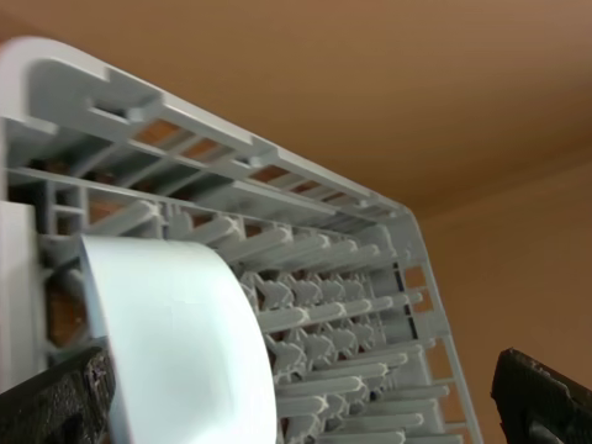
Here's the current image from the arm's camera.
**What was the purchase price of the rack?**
The price of the rack cannot be determined from the photo.

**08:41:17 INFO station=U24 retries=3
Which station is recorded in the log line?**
The recorded station is U24.

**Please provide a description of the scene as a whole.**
A grey plastic rack with rows of pegs and openings in its sides is seen at a tilted angle against a plain brown background. A pale, smooth piece of dishware stands among the pegs. Dark, textured gripper fingers are visible at the lower left and lower right edges.

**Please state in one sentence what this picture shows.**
The picture shows a pale, smooth piece of dishware standing in a grey plastic dish rack, with dark gripper fingers at the lower edges of the view.

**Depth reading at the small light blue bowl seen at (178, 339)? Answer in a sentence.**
The distance between the lens and the small light blue bowl seen at (178, 339) is 11.8cm.

